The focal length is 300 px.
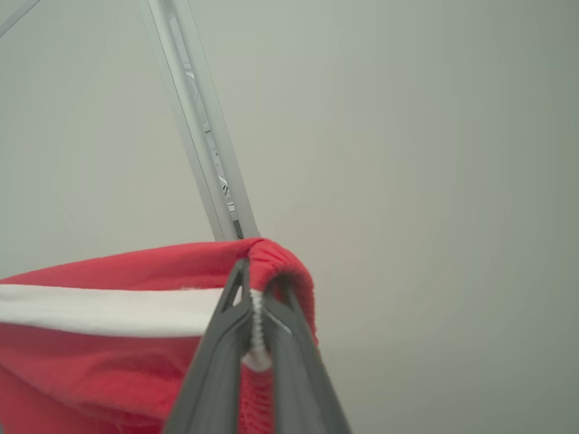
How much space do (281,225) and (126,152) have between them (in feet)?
1.073

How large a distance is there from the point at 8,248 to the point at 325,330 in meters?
0.808

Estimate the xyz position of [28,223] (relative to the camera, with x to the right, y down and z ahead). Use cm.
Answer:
(-62.2, 1.2, 63.5)

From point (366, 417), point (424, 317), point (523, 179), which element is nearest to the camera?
point (523, 179)

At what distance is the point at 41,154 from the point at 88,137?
146 millimetres

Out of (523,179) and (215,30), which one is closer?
(523,179)

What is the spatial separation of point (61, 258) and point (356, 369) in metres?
0.681

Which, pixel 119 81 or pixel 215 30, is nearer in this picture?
pixel 215 30

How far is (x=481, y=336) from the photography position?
1.398 ft

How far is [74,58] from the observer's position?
0.534 metres

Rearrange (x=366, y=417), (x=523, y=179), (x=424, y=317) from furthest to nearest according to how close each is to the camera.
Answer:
1. (x=366, y=417)
2. (x=424, y=317)
3. (x=523, y=179)

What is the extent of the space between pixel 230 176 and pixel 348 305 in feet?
0.937

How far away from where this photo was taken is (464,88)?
0.398 meters

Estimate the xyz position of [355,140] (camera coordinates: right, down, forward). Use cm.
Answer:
(9.1, -10.7, 44.3)

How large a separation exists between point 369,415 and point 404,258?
281 mm

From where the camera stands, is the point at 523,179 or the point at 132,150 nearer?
the point at 523,179

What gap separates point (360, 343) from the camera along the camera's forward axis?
0.480m

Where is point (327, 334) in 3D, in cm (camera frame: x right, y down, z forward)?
(6.3, 19.8, 49.7)

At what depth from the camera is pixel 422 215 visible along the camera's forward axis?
1.413ft

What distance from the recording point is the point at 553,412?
0.408 meters

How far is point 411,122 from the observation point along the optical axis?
420 millimetres

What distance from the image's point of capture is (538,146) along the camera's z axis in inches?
15.11

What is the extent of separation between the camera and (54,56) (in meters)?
0.540
